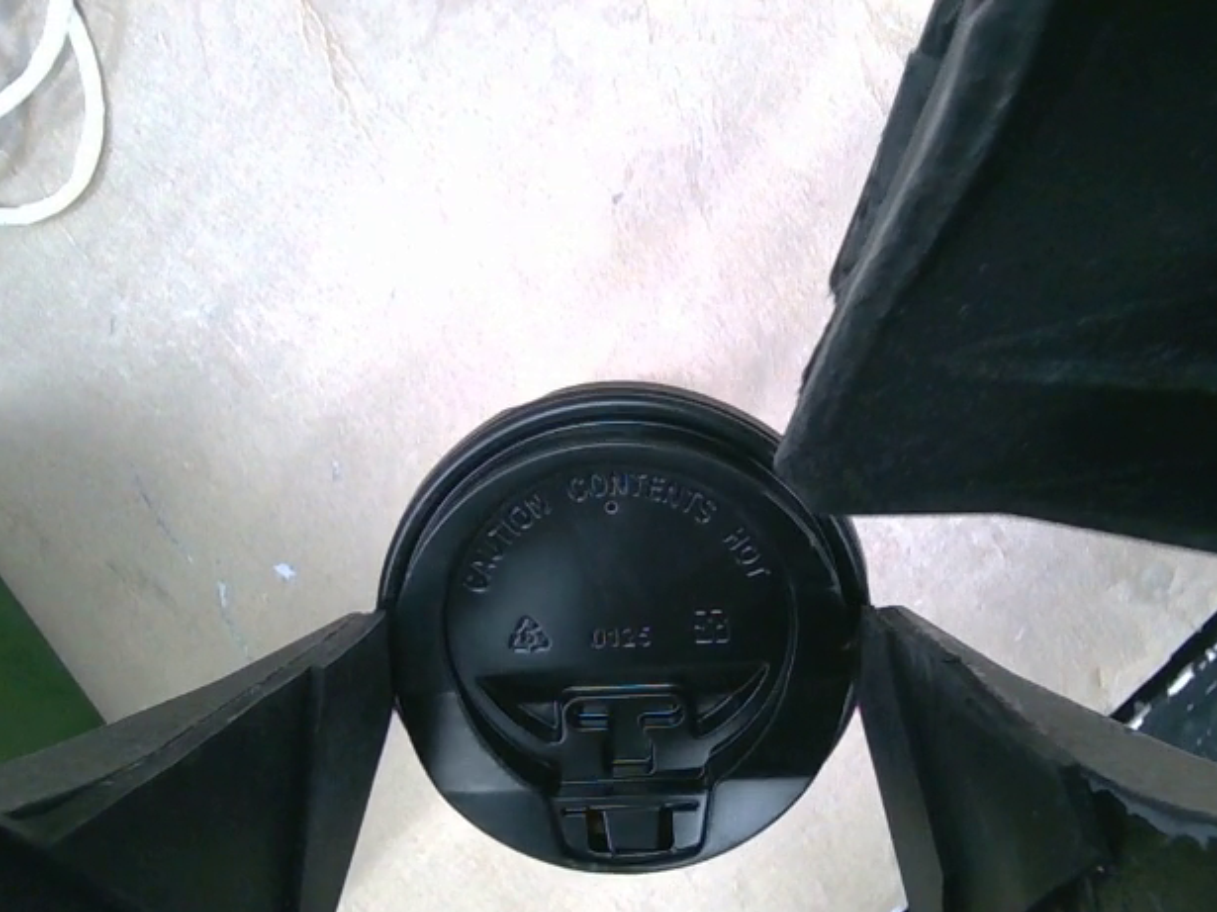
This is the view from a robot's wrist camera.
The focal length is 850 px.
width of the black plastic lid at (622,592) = 7.8 cm
